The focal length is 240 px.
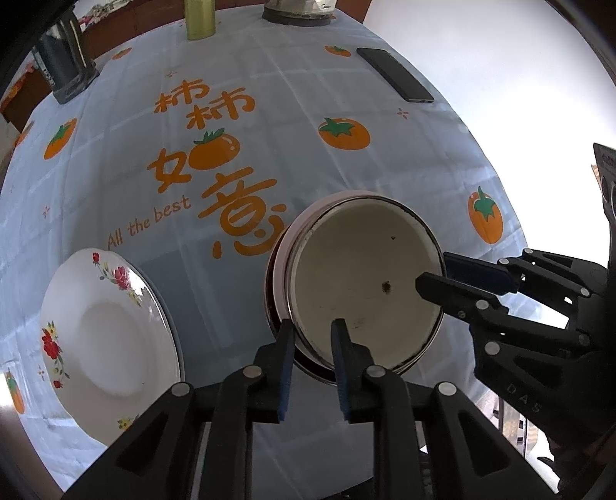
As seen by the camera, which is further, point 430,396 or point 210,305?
point 210,305

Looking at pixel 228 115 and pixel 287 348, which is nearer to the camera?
pixel 287 348

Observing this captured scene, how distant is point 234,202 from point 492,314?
0.213 meters

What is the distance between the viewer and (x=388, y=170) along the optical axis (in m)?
0.242

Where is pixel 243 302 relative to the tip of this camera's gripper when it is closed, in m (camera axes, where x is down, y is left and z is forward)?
(-0.003, 0.055, 0.060)

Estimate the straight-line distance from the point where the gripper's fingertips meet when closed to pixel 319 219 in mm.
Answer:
61

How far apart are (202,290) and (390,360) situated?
157 millimetres

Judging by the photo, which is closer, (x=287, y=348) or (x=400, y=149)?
(x=287, y=348)

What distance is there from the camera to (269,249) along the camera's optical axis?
202mm

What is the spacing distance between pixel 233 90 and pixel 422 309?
12.70 inches

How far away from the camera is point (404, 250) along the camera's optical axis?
155 millimetres

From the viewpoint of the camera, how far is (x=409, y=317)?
15.3 centimetres

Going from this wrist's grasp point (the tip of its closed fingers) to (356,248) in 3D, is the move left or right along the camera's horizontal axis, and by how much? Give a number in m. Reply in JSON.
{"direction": "right", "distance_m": 0.032}

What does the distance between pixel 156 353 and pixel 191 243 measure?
100mm

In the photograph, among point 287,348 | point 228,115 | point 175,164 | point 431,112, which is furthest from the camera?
point 431,112

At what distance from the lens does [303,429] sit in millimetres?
177

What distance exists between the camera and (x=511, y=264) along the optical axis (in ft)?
0.350

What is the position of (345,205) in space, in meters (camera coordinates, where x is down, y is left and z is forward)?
(-0.036, -0.021, 0.138)

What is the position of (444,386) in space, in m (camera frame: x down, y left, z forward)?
(0.041, -0.045, 0.063)

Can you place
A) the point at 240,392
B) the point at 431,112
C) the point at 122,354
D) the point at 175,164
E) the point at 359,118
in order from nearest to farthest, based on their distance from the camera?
the point at 240,392
the point at 122,354
the point at 175,164
the point at 359,118
the point at 431,112

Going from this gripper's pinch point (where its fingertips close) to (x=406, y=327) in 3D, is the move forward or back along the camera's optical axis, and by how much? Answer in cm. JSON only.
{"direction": "forward", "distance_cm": 2.1}

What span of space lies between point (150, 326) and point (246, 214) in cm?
12.7

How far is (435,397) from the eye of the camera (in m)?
0.061

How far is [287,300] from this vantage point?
12.4 centimetres

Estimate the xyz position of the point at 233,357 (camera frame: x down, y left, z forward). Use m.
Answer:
(0.077, 0.065, 0.180)

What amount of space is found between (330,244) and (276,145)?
140mm

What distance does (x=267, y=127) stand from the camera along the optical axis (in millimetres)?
227
